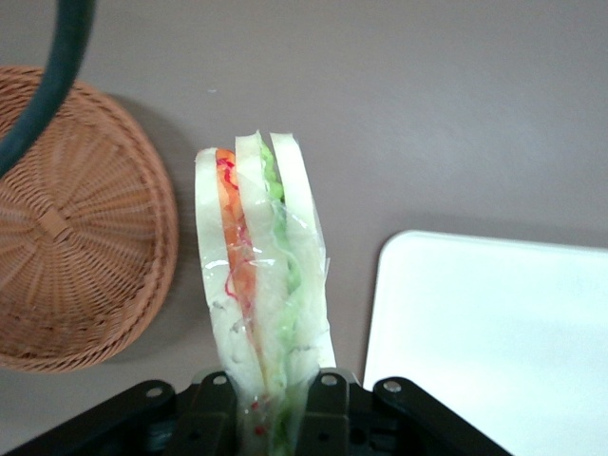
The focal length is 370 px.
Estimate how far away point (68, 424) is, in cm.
9.7
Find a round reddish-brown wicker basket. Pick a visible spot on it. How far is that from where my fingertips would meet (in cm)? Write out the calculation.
Where the fingertips would meet: at (279, 350), depth ≈ 16.3 cm
Round reddish-brown wicker basket: at (89, 218), depth ≈ 37.8 cm
Forward = object depth − fingertip depth = 37.8 − 16.3 = 21.5 cm
Right of the fingertips ≈ -21.2 cm
Down from the fingertips ≈ -6.8 cm
Straight-line distance = √(forward² + right² + down²) = √(21.5² + (-21.2)² + (-6.8)²) = 31.0 cm
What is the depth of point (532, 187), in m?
0.365
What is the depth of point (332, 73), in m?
0.363
